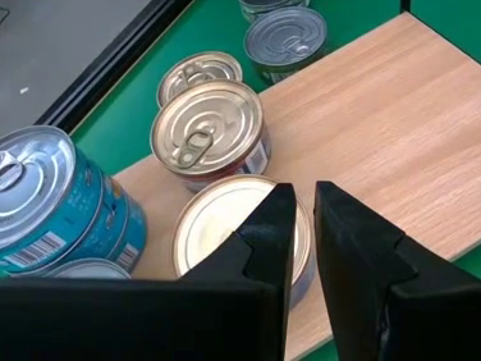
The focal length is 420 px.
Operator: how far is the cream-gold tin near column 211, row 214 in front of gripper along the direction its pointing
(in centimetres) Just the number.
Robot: 12.7
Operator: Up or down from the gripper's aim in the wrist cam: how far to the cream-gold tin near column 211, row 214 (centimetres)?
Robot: 7.8 down
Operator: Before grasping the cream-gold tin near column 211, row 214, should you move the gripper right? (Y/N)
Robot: N
